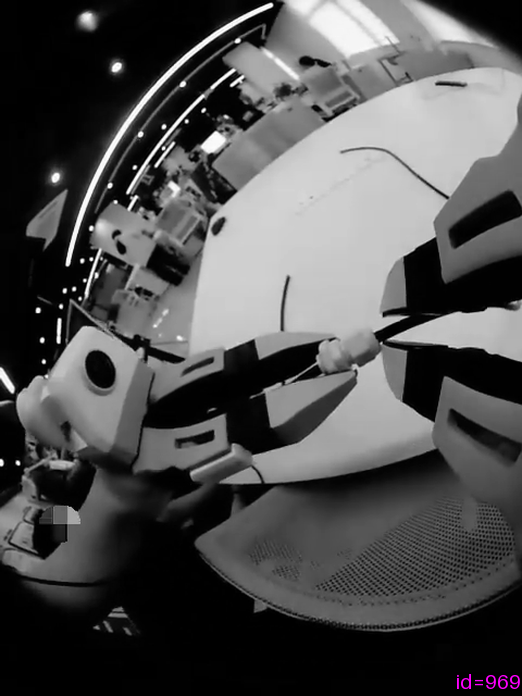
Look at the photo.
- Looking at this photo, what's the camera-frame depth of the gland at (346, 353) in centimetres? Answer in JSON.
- {"estimate_cm": 11}
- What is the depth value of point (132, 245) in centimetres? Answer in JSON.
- {"estimate_cm": 265}
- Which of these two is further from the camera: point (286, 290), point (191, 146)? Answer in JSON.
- {"estimate": "point (191, 146)"}
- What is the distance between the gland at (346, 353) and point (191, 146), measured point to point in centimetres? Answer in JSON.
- {"estimate_cm": 366}
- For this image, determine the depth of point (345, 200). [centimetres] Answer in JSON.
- {"estimate_cm": 43}
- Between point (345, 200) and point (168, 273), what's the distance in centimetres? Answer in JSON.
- {"estimate_cm": 333}
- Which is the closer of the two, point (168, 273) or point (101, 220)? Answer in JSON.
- {"estimate": "point (168, 273)"}
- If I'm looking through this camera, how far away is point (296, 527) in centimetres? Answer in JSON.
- {"estimate_cm": 20}
